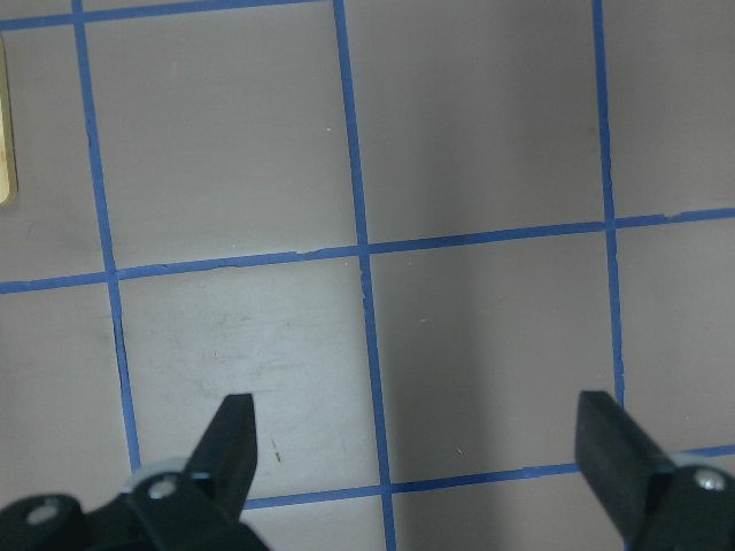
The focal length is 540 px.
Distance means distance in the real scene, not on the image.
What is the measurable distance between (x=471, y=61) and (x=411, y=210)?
15.0 cm

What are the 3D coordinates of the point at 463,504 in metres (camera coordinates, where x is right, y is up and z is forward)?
(0.086, -0.231, 0.536)

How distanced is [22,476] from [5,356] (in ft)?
0.393

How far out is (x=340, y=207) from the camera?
1.672 feet

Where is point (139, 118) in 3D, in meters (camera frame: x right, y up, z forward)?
(-0.220, 0.144, 0.497)

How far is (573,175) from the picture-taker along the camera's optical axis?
0.514 meters

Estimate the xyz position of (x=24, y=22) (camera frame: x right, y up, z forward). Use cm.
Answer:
(-32.2, 23.0, 48.8)

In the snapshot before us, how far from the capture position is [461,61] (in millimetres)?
503

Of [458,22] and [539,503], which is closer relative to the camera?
[458,22]

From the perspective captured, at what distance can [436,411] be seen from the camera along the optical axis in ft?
1.731

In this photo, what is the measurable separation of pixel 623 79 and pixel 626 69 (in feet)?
0.033

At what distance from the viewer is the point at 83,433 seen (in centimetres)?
51.8

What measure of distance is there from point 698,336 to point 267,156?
1.496 ft

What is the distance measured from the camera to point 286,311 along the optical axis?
51.6cm

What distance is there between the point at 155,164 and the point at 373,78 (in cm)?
21.9

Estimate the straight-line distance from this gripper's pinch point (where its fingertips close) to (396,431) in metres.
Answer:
0.387

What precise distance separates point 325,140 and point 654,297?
0.353 meters

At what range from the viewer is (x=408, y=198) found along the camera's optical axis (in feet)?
1.676

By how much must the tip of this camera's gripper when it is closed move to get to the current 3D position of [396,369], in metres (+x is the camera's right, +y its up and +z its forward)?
(0.008, -0.054, 0.364)

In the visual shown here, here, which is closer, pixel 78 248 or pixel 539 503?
pixel 78 248

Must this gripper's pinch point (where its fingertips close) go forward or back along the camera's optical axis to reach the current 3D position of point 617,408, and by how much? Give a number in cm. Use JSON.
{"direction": "back", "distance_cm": 2.8}

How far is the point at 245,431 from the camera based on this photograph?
13.4 centimetres

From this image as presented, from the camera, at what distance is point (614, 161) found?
0.514m

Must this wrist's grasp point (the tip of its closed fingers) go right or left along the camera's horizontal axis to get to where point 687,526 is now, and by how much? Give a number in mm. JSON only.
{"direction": "right", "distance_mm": 36}
